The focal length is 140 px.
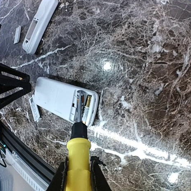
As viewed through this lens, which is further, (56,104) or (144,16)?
(56,104)

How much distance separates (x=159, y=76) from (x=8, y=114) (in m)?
0.400

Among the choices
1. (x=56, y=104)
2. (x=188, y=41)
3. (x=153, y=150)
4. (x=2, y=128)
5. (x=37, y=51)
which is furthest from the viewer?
(x=2, y=128)

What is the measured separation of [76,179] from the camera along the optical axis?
0.222 ft

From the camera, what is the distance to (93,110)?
19.3 cm

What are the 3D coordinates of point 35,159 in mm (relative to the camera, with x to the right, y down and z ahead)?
(-140, 155, 289)

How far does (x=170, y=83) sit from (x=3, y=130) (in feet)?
1.581

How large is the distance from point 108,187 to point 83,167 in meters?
0.024

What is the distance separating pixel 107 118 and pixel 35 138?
0.622 feet

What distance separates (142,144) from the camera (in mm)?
165

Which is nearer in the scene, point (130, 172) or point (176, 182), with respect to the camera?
point (176, 182)

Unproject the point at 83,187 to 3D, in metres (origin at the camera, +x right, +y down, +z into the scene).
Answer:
(-0.005, 0.047, 0.062)

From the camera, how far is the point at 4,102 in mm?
197

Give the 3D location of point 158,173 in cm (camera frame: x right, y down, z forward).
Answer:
(8.4, 9.9, 15.1)

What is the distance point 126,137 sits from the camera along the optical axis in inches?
6.96

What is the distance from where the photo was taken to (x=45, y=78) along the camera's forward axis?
235 mm

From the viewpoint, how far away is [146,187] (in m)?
0.158

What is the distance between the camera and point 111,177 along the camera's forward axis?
18.6 centimetres

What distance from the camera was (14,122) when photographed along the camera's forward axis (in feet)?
1.116

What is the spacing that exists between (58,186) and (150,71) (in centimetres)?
15.1

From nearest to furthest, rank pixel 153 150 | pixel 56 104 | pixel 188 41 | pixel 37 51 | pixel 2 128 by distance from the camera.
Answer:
pixel 188 41
pixel 153 150
pixel 56 104
pixel 37 51
pixel 2 128

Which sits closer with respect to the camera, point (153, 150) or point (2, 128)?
point (153, 150)

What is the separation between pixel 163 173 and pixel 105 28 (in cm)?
21.2
